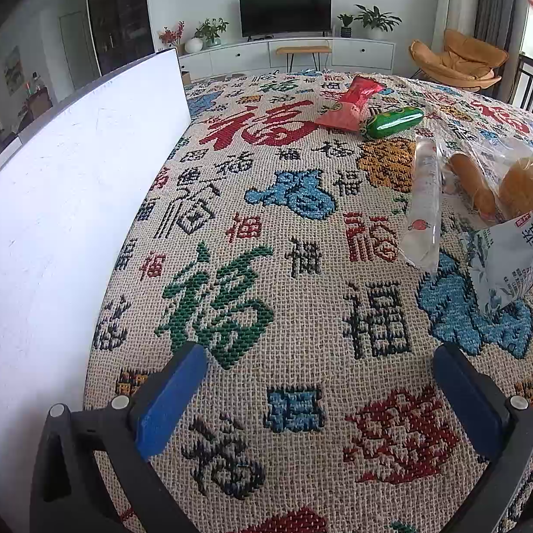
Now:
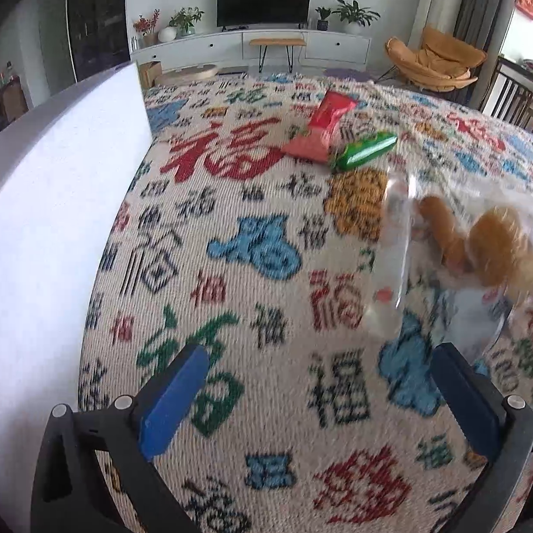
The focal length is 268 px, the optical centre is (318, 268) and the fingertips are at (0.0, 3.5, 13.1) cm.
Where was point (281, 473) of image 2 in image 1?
[308, 412]
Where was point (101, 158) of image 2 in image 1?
[145, 124]
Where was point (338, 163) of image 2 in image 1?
[369, 129]
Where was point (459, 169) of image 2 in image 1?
[484, 143]
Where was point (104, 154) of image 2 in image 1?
[147, 120]
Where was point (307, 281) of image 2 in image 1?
[343, 221]
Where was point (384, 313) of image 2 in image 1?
[421, 239]
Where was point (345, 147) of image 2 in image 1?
[374, 117]
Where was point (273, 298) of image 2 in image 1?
[308, 234]
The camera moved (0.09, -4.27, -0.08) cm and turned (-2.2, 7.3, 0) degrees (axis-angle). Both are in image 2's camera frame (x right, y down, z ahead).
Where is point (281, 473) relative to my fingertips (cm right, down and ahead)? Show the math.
Match in image 1: (308, 412)
Lens distortion: too large to triangulate
Depth ≈ 9.9 cm
Right of the camera ≈ -1.7 cm
Down from the camera ≈ 9.7 cm
From the fingertips = (right, down, depth) - fingertips = (-1.7, 9.7, 9.9) - (0.0, 3.5, 13.1) = (-1.7, 6.2, -3.2) cm
Would closing now pinch that exact spot? no
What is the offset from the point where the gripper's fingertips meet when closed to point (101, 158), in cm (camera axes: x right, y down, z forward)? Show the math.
Match in image 1: (145, 124)
Lens distortion: too large to triangulate
Depth ≈ 13.9 cm
Right of the camera ≈ -16.2 cm
Down from the camera ≈ -8.2 cm
From the fingertips = (right, down, depth) - fingertips = (-16.2, -8.2, 13.9) - (0.0, 3.5, 13.1) = (-16.2, -11.7, 0.8) cm
Would closing now pinch that exact spot? no
